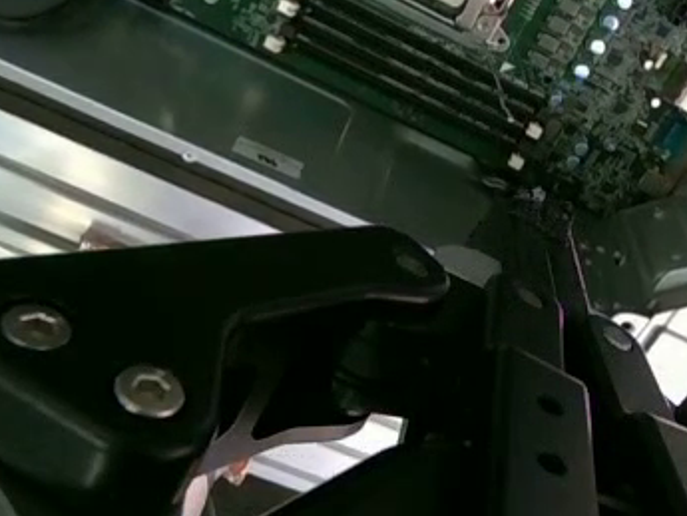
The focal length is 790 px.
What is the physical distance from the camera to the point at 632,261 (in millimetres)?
352

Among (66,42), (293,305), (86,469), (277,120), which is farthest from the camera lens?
(277,120)

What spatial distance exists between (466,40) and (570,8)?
5.6 cm

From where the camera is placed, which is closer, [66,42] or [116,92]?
[116,92]

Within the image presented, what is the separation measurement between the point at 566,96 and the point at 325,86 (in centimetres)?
13.1

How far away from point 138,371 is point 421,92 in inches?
14.71

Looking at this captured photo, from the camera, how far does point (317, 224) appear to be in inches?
12.39

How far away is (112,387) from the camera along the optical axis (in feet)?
0.25

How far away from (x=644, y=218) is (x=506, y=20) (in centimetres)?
12.5

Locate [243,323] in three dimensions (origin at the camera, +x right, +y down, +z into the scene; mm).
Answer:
(-11, 8, 92)

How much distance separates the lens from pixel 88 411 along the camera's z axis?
73 mm

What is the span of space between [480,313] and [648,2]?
33.4 centimetres

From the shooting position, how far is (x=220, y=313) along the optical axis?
90mm

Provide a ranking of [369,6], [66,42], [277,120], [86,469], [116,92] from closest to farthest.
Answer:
1. [86,469]
2. [116,92]
3. [66,42]
4. [277,120]
5. [369,6]

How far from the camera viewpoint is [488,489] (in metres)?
0.08

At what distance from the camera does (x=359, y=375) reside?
0.11 m

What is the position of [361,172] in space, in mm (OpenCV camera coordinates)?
(9, -40, 376)

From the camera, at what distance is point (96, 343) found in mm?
80

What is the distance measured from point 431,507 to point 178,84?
1.029 feet

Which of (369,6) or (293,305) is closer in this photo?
(293,305)

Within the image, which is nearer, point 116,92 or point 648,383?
point 648,383

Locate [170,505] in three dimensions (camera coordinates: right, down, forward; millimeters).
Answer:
(-16, 23, 76)

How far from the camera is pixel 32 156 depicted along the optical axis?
1.698ft
